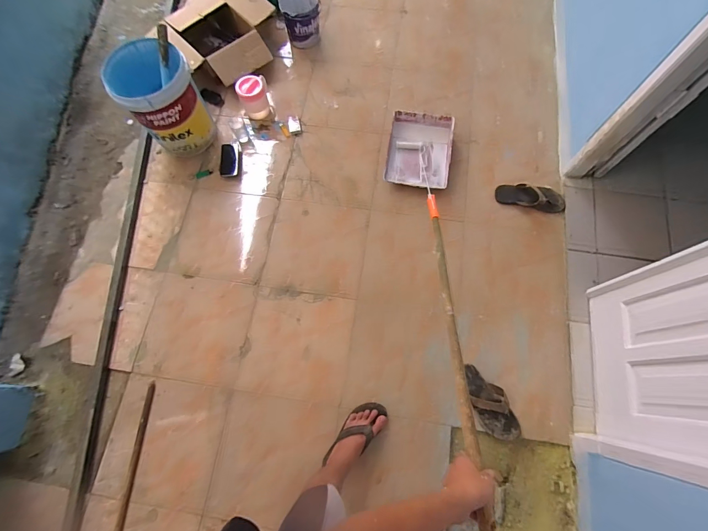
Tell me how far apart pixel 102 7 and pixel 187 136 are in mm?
1241

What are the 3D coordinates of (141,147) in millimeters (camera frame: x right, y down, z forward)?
(-1008, -558, 1657)

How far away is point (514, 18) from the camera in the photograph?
1.88 m

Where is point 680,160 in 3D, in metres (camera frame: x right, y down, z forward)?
(1.475, -0.474, 1.578)

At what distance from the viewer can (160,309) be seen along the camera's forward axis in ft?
4.69

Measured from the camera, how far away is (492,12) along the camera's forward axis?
1920mm

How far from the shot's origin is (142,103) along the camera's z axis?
1320 mm

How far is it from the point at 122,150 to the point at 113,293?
71.3cm

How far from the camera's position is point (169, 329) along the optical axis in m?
1.40

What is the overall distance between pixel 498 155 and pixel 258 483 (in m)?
1.66

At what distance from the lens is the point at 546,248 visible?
1448 millimetres

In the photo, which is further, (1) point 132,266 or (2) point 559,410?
(1) point 132,266

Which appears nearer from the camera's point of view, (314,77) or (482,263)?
(482,263)

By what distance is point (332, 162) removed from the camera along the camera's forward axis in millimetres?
1625

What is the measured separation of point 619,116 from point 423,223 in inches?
30.38

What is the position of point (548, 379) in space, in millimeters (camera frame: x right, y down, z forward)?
(720, 422, 1295)

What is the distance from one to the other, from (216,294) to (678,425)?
1.57 metres

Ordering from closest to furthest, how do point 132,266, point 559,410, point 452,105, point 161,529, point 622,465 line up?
point 622,465 → point 161,529 → point 559,410 → point 132,266 → point 452,105

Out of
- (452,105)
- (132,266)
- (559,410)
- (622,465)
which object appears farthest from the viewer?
(452,105)

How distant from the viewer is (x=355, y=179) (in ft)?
5.19

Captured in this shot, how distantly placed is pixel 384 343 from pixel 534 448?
0.64m

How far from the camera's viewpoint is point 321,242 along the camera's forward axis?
4.851ft

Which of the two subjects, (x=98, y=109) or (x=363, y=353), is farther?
(x=98, y=109)
